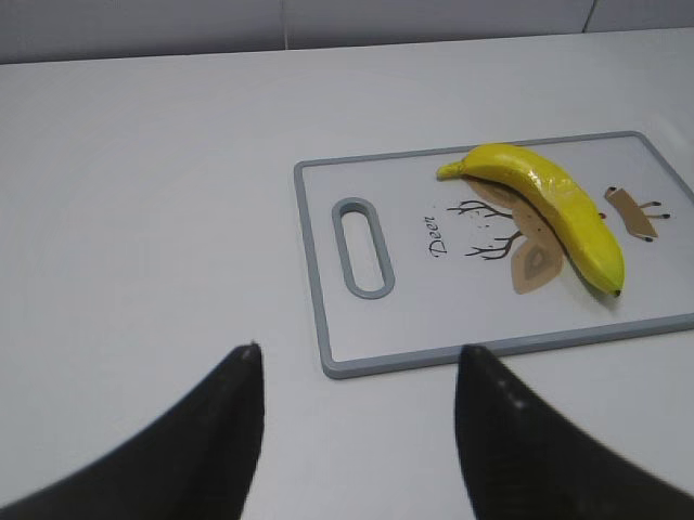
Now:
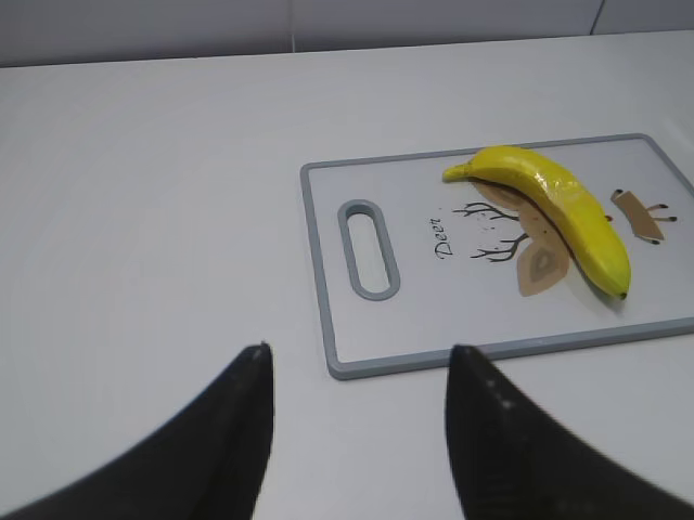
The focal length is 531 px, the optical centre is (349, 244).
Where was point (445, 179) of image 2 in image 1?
[438, 177]
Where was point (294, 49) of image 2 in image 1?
[287, 46]
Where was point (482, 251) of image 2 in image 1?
[476, 249]
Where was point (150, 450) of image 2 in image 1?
on the gripper
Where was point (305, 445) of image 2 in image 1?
[299, 445]
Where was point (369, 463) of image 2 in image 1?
[364, 462]
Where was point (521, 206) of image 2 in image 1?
[514, 204]
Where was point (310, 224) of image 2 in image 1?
[304, 223]
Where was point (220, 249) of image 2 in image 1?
[213, 248]
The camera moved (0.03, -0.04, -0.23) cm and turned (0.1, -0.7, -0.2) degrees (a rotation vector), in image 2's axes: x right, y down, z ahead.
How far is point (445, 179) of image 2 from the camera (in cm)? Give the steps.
Match in image 1: (438, 177)
Lens distortion: small
Without the rotation = (438, 177) rotated by (-0.1, 0.7, 0.2) degrees = (445, 178)
Disparity in y = 178 - 179 = -1 px, too small to triangulate
Estimated depth ≈ 51.0 cm
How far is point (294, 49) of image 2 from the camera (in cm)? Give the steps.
Match in image 1: (287, 46)
Lens distortion: small
Without the rotation = (287, 46) rotated by (-0.1, 0.7, 0.2) degrees = (294, 47)
Disparity in y = 47 - 49 = -2 px, too small to triangulate
Estimated depth ≈ 69.6 cm
